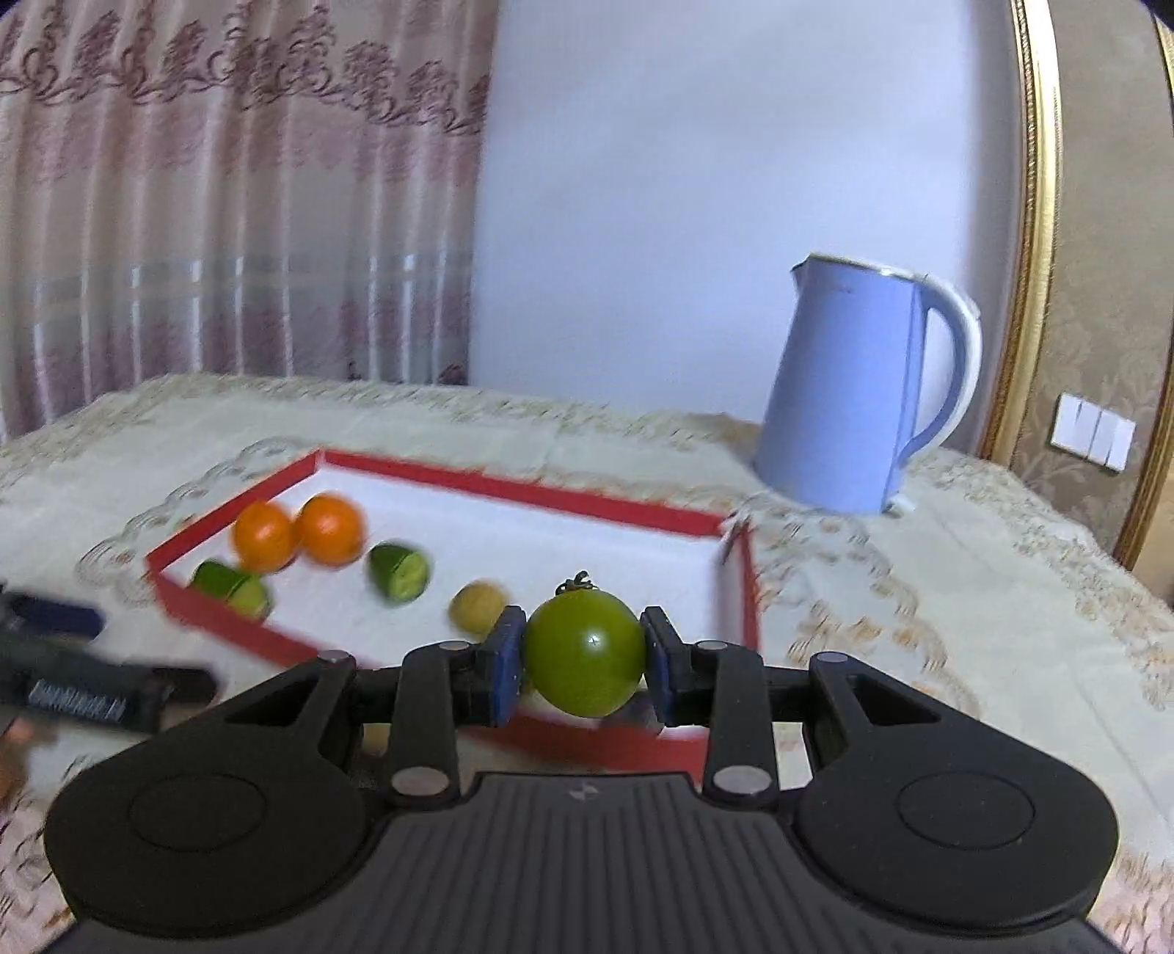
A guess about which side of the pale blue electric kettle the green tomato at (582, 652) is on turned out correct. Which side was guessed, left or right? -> Left
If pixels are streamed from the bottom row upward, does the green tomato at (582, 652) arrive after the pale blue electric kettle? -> No
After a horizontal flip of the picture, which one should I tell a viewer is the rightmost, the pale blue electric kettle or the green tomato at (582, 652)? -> The green tomato
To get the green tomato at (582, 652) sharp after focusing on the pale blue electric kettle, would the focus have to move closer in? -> Yes
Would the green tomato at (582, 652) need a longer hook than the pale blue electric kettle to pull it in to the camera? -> No
